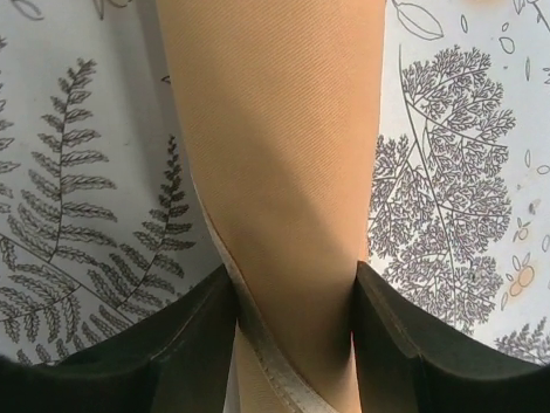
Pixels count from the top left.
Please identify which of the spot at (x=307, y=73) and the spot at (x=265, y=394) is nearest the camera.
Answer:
spot at (x=307, y=73)
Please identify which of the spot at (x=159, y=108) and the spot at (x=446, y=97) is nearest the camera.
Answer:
spot at (x=159, y=108)
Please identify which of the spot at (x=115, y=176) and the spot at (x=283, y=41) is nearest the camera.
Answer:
spot at (x=283, y=41)
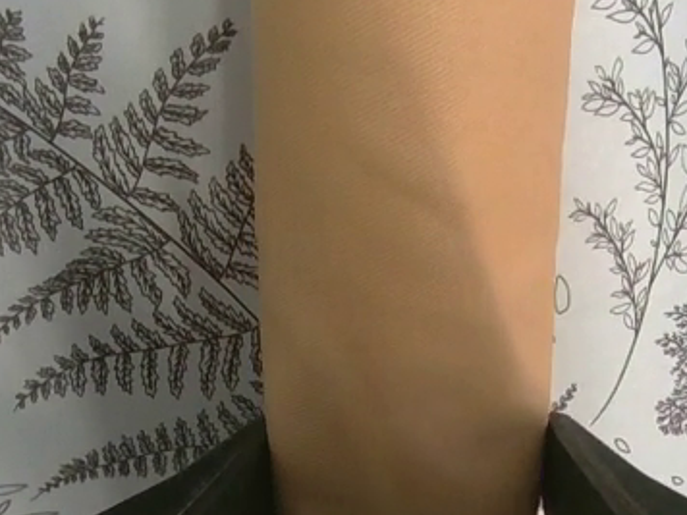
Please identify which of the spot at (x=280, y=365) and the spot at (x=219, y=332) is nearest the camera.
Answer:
spot at (x=280, y=365)
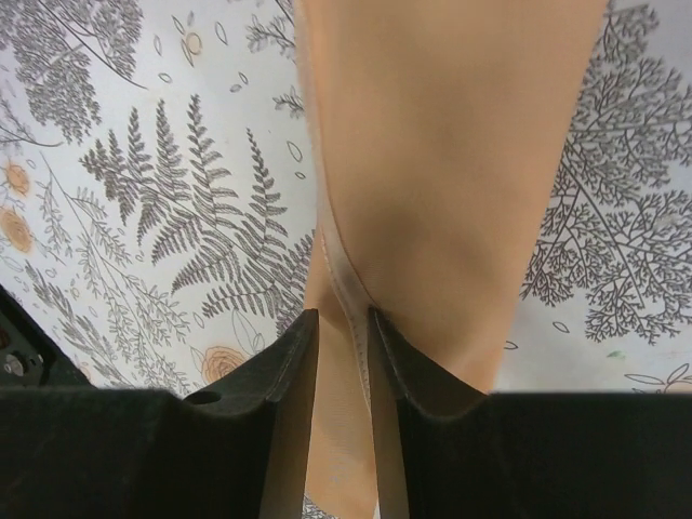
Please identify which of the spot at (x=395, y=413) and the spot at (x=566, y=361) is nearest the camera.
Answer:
spot at (x=395, y=413)
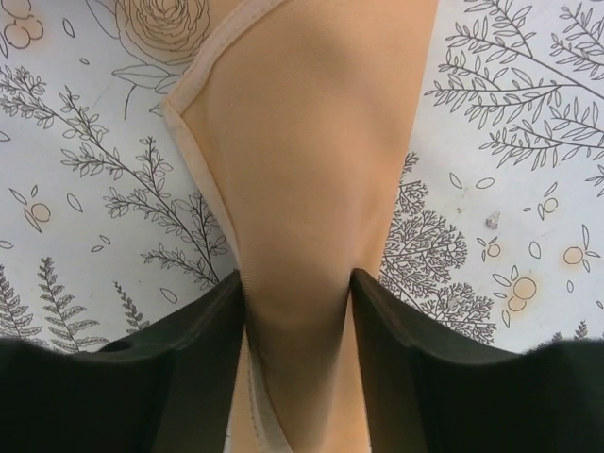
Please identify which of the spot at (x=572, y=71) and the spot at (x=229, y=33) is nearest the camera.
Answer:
spot at (x=229, y=33)
